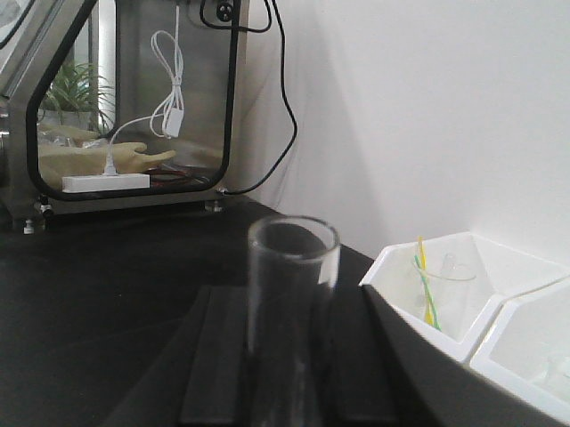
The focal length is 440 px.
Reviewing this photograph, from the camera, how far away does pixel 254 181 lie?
3.787 ft

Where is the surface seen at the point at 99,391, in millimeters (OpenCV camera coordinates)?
(-188, 195, 448)

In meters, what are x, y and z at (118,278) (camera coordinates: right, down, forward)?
(-0.261, 0.125, 0.696)

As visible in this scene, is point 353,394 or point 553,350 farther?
point 553,350

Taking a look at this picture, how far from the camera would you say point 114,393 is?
44.8 centimetres

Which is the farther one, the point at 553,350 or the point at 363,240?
the point at 363,240

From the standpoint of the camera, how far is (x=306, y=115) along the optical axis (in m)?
1.002

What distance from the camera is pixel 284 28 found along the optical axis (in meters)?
1.055

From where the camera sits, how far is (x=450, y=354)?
1.406 ft

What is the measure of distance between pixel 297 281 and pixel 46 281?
0.673 meters

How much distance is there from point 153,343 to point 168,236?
36.1 cm

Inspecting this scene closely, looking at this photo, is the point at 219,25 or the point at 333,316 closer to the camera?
the point at 333,316

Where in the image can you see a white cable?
(174, 116)

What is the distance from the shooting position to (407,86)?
784 mm

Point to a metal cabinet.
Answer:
[143, 133]

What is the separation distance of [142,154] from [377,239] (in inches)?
21.28

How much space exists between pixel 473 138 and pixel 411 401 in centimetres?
68.6

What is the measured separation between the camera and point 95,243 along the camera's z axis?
80.5 centimetres

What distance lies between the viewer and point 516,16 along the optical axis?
2.082ft
